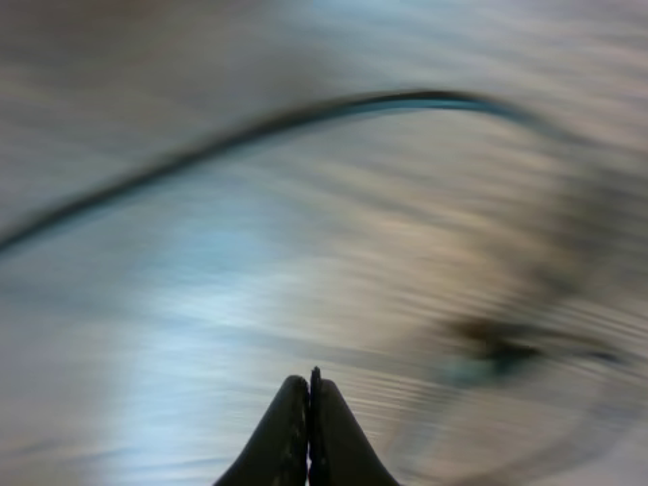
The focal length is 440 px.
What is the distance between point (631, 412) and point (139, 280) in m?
0.269

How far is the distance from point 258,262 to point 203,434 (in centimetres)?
10.4

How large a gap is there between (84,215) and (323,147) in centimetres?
7.2

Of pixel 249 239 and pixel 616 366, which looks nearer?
pixel 249 239

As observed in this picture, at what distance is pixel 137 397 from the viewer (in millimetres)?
177

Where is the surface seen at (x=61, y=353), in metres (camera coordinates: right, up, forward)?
(-0.096, -0.040, 0.156)

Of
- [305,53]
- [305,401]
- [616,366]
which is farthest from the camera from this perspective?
[616,366]

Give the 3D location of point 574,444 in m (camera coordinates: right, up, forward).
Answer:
(0.149, -0.120, 0.262)

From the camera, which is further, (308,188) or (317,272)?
(317,272)

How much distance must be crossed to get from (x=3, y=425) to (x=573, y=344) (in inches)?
9.76

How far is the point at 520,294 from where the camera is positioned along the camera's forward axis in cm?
17.4

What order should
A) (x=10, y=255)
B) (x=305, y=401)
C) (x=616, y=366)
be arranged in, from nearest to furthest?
1. (x=305, y=401)
2. (x=10, y=255)
3. (x=616, y=366)

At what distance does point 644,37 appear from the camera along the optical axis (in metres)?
0.119

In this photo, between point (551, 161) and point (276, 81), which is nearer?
point (276, 81)

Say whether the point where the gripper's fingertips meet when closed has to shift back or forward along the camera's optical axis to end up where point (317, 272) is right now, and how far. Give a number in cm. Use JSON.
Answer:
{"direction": "forward", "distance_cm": 5.6}

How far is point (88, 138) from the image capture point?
112mm

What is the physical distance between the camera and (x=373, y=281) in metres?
0.158

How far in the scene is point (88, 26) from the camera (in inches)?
3.85

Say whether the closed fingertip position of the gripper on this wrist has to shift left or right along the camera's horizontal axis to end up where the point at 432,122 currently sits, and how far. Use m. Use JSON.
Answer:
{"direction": "right", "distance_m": 0.034}

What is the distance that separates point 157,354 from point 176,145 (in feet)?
0.283

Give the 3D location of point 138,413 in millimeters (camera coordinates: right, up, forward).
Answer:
(-79, -73, 184)

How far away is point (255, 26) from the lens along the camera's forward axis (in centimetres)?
10.3

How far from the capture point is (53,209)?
0.123 meters

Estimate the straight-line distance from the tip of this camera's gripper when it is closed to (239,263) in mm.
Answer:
61

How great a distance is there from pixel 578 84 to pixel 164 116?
4.50 inches

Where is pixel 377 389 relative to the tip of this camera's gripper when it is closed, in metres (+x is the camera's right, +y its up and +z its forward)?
(0.027, -0.032, 0.103)

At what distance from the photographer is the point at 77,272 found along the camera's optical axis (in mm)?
136
